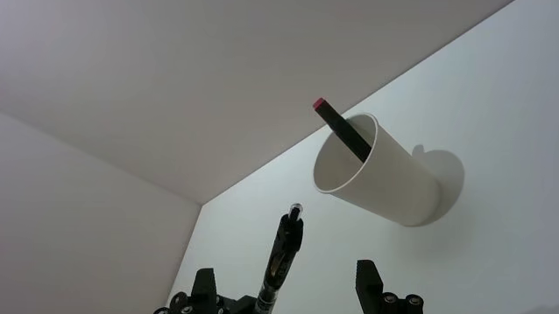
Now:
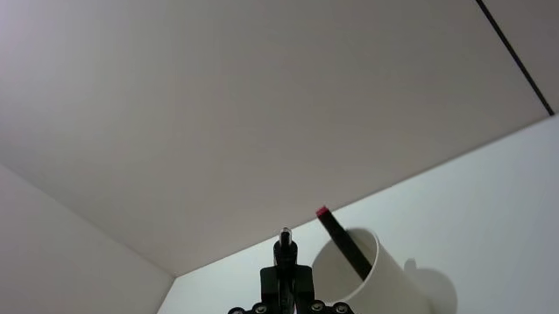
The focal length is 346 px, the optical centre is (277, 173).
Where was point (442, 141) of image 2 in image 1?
[446, 16]
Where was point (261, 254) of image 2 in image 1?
[276, 169]
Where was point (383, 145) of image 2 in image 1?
[383, 33]
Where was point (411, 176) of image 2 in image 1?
[416, 63]
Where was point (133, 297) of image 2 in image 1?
[165, 227]
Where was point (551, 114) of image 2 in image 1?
out of view
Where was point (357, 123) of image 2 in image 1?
[352, 12]
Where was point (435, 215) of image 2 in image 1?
[441, 98]
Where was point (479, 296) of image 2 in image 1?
[486, 167]
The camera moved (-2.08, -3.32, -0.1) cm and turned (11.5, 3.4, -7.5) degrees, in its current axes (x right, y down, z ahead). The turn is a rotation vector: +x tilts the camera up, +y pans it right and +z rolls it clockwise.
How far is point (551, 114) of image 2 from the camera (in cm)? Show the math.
Same point in image 1: out of view, so can't triangulate
Depth by eye ~ 38.5 cm
